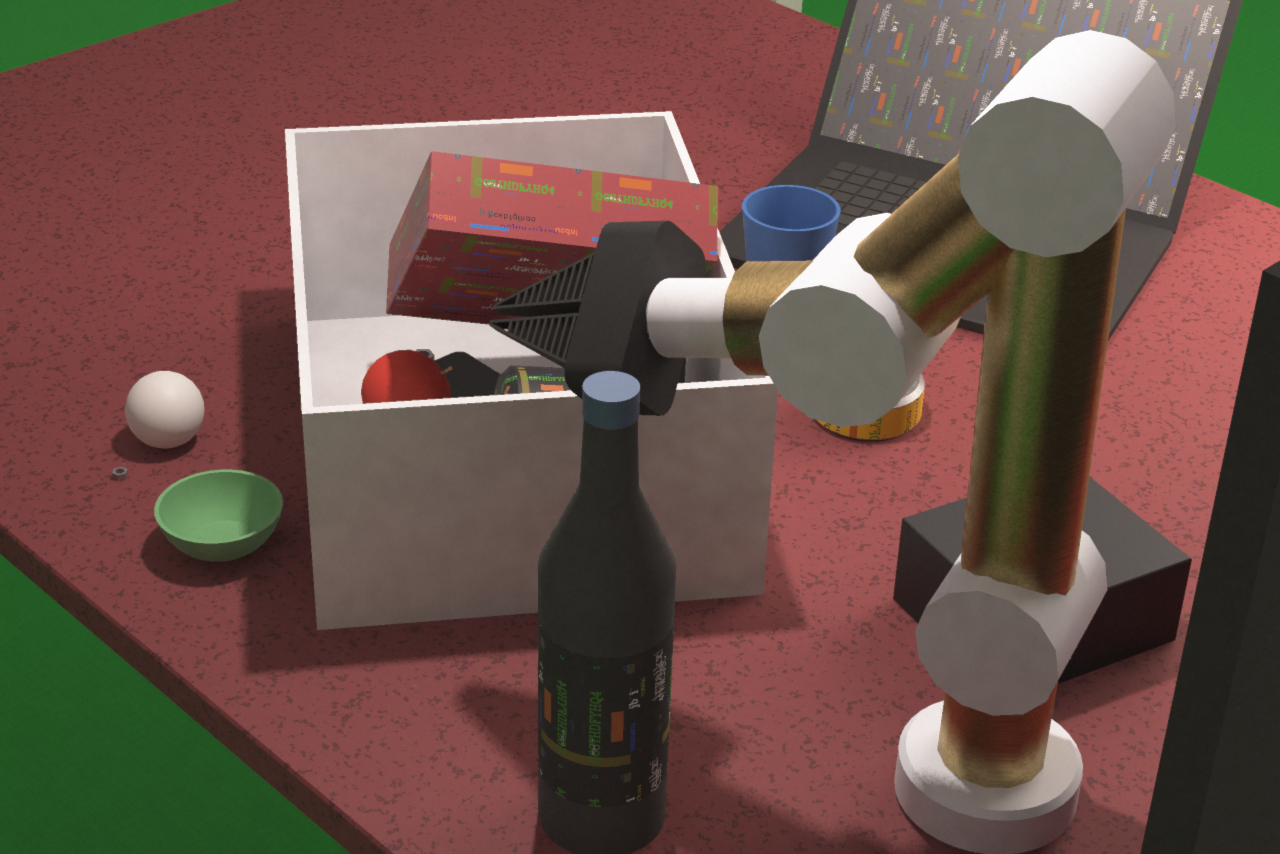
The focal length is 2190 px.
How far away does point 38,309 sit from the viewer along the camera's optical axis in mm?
1774

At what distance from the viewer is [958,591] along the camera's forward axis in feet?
3.951

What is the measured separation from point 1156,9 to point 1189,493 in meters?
0.528

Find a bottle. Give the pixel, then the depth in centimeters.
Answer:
[605, 643], 118.7 centimeters

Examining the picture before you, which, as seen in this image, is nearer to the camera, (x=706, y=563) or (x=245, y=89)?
(x=706, y=563)

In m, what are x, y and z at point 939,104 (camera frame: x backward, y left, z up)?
(-1.992, -0.272, 0.293)

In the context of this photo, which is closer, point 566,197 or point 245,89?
point 566,197

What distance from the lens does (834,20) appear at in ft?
14.694

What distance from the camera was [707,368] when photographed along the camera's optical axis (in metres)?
1.601

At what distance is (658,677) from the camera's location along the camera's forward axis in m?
1.218

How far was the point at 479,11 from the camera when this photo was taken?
7.560 ft

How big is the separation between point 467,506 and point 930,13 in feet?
2.692

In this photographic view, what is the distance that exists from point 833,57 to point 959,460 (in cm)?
54.9

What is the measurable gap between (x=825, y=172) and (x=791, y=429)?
0.409 meters

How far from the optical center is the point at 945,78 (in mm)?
1991

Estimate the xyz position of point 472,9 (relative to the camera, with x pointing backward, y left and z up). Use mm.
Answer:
(-2308, 176, 440)

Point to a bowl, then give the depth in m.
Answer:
(219, 514), 1.535 m

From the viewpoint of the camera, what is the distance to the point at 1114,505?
4.807 ft

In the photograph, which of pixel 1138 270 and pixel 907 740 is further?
pixel 1138 270
